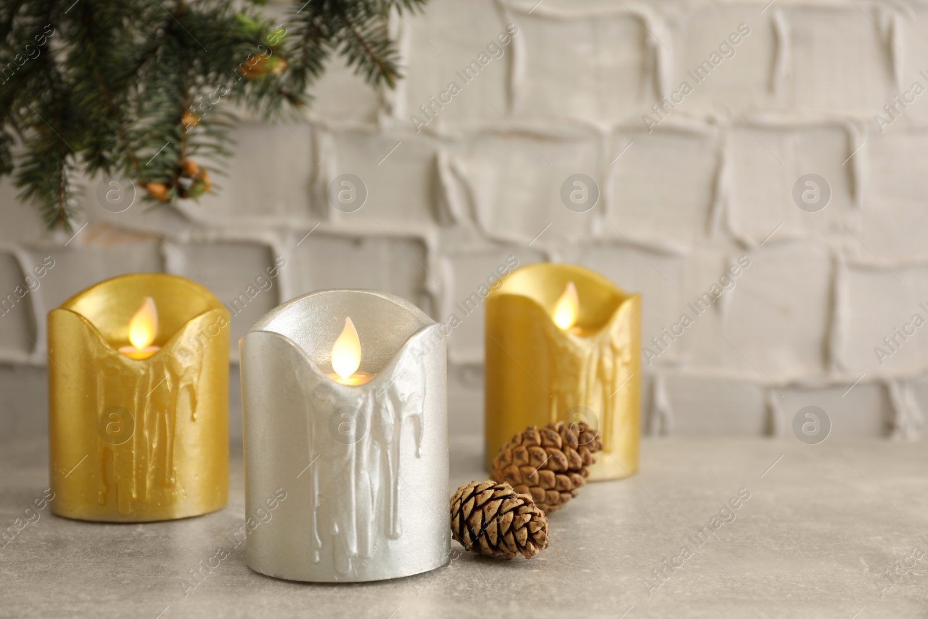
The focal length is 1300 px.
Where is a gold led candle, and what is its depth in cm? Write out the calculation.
Location: (139, 400)
Endpoints: (134, 521), (145, 274)
Apparent span = √((145 - 134)² + (521 - 274)²) = 247 px
True span ≈ 10.3 cm
Distance = focal length × true span / apparent span = 1300 × 10.3 / 247 = 54.2 cm
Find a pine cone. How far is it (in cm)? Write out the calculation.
Location: (547, 462)
Endpoints: (494, 480), (601, 444)
Apparent span = √((601 - 494)² + (480 - 444)²) = 113 px
True span ≈ 4.7 cm
Distance = focal length × true span / apparent span = 1300 × 4.7 / 113 = 54.1 cm
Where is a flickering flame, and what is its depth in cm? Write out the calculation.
Location: (346, 352)
Endpoints: (343, 380), (350, 318)
Apparent span = √((350 - 343)² + (380 - 318)²) = 62 px
True span ≈ 2.3 cm
Distance = focal length × true span / apparent span = 1300 × 2.3 / 62 = 48.2 cm
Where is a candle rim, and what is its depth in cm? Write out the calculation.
Location: (385, 296)
Endpoints: (253, 324), (443, 335)
Apparent span = √((443 - 253)² + (335 - 324)²) = 190 px
True span ≈ 7.1 cm
Distance = focal length × true span / apparent span = 1300 × 7.1 / 190 = 48.6 cm
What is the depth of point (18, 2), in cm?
55.1
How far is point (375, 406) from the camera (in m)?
0.459
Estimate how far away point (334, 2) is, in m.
0.582
